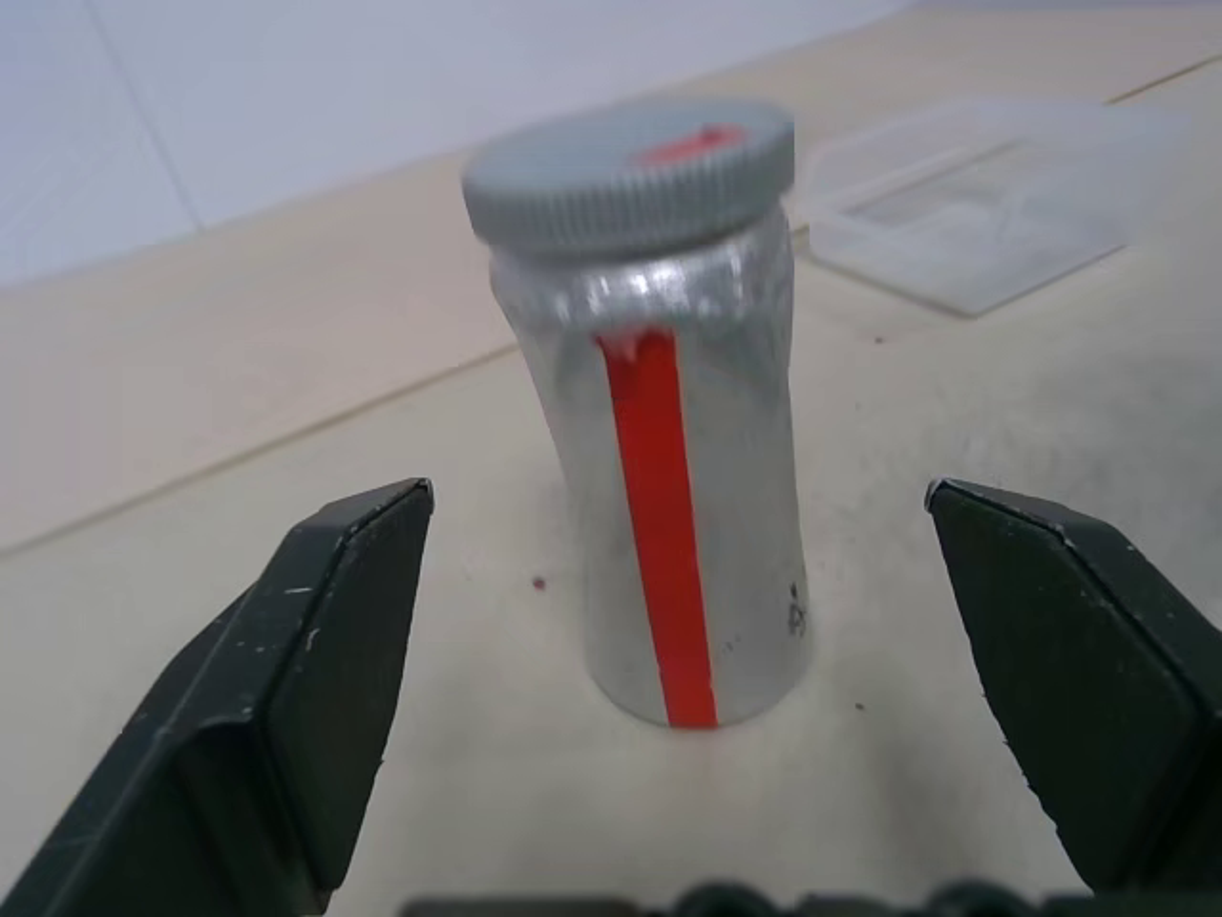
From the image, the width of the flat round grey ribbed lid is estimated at 0.019 metres.
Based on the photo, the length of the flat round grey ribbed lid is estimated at 0.047 metres.
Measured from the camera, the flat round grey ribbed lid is 0.096 metres away.
